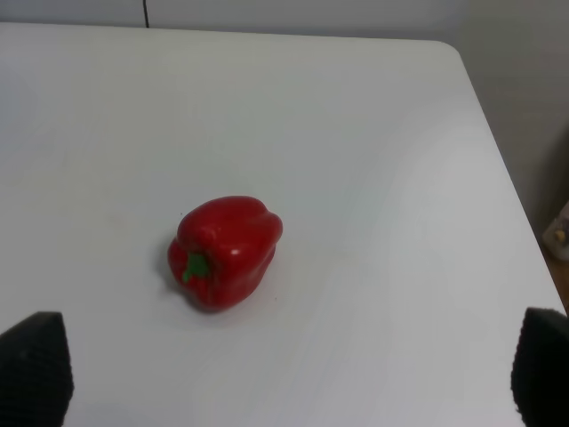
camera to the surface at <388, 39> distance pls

The depth is 684 millimeters.

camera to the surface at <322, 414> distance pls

The depth is 362 millimeters.

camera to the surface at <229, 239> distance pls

The depth is 373 millimeters.

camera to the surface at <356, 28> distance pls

The depth is 686 millimeters.

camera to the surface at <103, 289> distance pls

The depth is 411 millimeters.

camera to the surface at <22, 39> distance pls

The depth is 620 millimeters.

